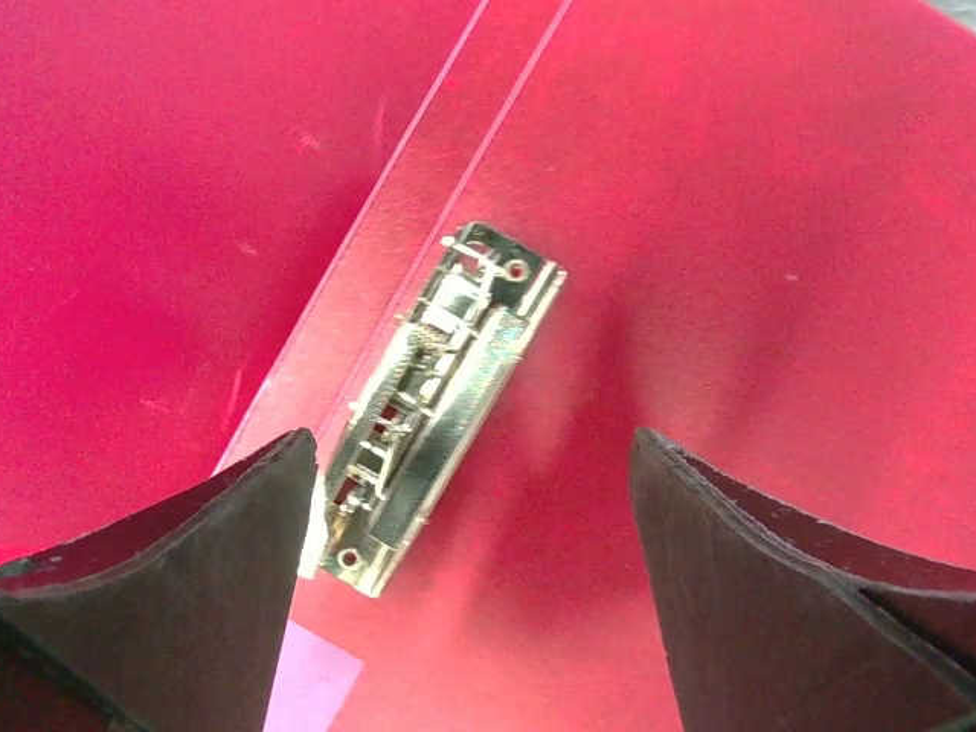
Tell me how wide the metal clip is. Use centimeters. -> 3.2 cm
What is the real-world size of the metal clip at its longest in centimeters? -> 10.0 cm
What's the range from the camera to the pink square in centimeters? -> 17.8 cm
